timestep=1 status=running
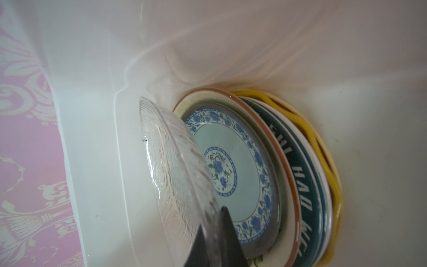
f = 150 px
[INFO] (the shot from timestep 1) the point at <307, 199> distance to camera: 10.9 centimetres.
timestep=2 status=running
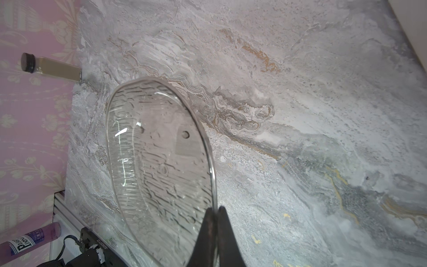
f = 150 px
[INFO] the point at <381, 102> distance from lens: 17.1 centimetres.
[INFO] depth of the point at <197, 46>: 27.5 centimetres.
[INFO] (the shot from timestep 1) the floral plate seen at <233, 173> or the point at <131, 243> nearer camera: The floral plate seen at <233, 173>.
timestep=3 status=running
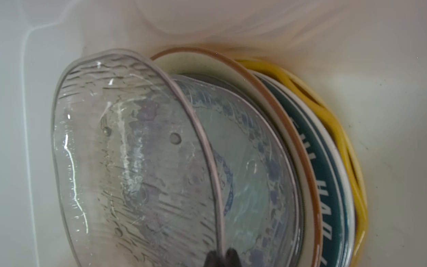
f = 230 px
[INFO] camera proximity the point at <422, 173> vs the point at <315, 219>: The point at <315, 219>.
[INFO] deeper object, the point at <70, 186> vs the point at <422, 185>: The point at <70, 186>.
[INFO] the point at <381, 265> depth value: 15.4 centimetres.
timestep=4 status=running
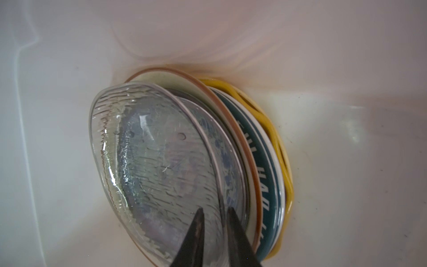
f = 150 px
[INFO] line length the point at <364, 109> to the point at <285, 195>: 8.7 centimetres.
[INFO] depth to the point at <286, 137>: 14.5 centimetres.
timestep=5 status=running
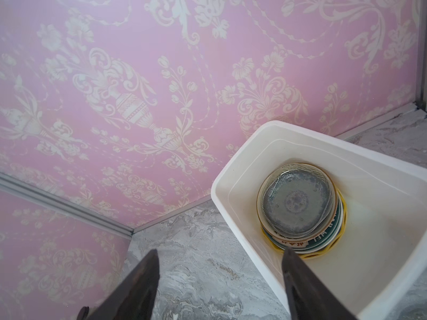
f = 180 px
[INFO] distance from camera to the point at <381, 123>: 43.3 centimetres.
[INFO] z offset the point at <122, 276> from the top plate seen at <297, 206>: 37.8 centimetres.
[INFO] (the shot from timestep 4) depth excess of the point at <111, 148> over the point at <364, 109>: 4.6 centimetres.
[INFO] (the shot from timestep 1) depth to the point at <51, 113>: 18.9 centimetres.
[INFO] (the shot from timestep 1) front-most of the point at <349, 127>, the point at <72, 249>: The point at <349, 127>.
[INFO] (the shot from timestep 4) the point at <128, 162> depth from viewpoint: 16.0 centimetres.
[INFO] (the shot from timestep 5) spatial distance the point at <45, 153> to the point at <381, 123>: 97.6 centimetres.
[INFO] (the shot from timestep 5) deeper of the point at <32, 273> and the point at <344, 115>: The point at <32, 273>.
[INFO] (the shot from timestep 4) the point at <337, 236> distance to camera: 13.6 centimetres.
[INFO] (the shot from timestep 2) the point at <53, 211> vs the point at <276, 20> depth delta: 33.8 centimetres.
